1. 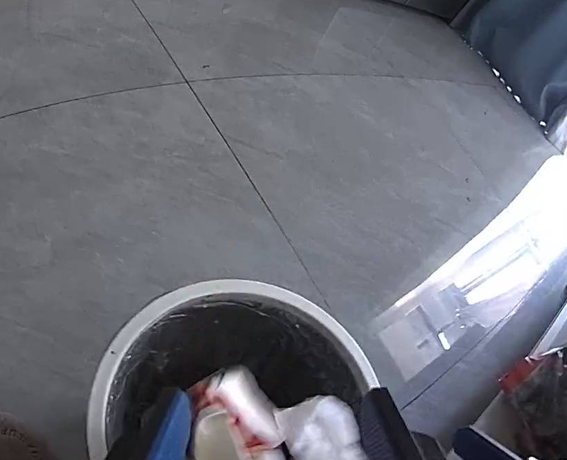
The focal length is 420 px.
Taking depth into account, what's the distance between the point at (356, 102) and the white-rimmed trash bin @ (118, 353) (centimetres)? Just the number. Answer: 100.7
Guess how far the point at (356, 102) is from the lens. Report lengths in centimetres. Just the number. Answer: 112.5
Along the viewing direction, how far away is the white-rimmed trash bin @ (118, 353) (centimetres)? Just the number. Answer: 28.1
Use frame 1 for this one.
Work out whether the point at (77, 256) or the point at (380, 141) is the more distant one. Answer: point at (380, 141)
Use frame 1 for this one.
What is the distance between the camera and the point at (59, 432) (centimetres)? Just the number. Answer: 43.3
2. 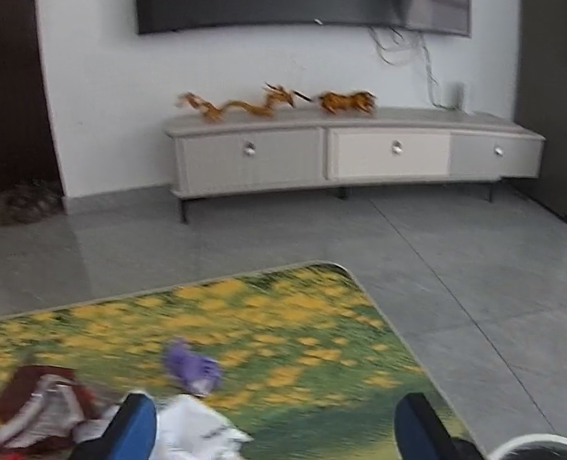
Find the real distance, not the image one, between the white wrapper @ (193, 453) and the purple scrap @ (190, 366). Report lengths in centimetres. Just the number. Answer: 8.9
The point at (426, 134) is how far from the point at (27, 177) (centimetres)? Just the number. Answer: 235.9
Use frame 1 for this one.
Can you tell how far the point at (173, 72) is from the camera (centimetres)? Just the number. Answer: 89.3
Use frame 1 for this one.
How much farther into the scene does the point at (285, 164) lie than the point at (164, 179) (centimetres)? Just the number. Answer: 14.3
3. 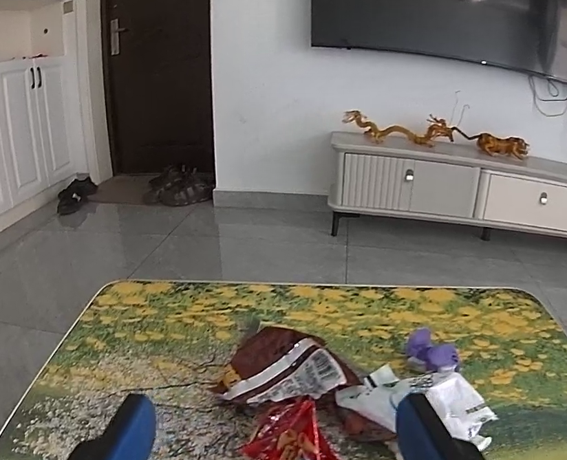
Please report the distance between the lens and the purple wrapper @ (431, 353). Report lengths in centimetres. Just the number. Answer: 35.7
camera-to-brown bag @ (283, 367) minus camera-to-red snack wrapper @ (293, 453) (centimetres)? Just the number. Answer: 9.3
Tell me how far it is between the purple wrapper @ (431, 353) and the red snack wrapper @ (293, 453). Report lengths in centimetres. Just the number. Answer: 16.7
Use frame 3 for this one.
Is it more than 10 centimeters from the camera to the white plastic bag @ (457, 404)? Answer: yes
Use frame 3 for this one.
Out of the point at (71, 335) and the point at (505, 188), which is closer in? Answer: point at (71, 335)
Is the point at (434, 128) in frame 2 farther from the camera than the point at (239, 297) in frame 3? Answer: yes
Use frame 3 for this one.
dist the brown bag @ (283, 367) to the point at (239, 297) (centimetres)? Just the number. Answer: 17.0
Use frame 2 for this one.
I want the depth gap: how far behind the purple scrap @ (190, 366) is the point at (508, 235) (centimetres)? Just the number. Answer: 134.3
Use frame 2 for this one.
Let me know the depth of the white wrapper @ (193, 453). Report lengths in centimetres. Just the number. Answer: 24.6
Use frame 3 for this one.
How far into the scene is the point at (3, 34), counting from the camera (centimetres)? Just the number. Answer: 198.7
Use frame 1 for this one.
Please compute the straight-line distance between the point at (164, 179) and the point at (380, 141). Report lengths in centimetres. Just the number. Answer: 58.9
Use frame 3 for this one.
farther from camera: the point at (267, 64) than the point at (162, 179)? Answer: no
